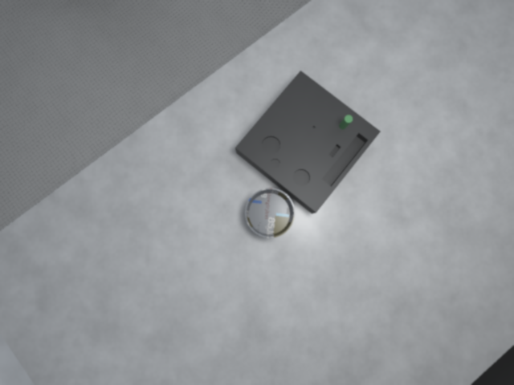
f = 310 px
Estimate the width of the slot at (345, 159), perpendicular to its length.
2 cm
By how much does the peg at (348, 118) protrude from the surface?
4 cm
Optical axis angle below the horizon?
83 deg
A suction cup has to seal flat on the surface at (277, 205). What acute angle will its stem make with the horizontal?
90 deg
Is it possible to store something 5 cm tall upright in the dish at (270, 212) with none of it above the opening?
no
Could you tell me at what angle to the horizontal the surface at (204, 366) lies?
0 deg
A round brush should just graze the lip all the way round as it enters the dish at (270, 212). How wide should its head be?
9 cm
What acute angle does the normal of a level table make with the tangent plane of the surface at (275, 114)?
90 deg
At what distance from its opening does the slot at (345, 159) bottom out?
2 cm
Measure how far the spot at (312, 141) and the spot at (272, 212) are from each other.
15 cm
